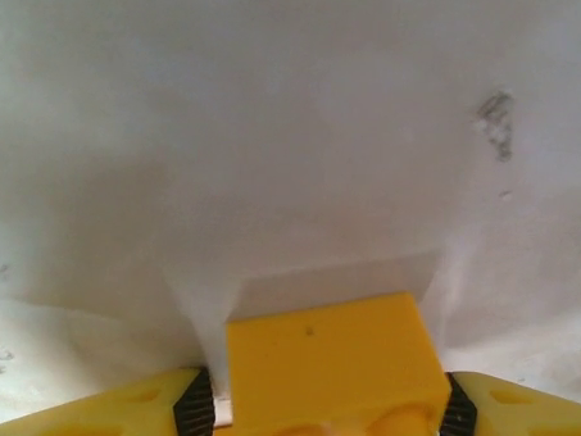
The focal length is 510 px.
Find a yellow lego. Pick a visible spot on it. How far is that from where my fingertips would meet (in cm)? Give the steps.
Where the fingertips would meet: pixel (326, 393), depth: about 9.4 cm
Yellow lego: pixel (340, 390), depth: about 7.3 cm
Ahead = object depth - fingertip depth = 7.3 - 9.4 = -2.1 cm
Right of the fingertips: about 0.2 cm
Down from the fingertips: about -0.8 cm
Total distance = sqrt(ahead^2 + right^2 + down^2) = sqrt((-2.1)^2 + 0.2^2 + (-0.8)^2) = 2.3 cm
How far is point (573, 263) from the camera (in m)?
0.092
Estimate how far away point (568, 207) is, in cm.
8.1
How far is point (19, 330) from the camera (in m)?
0.074
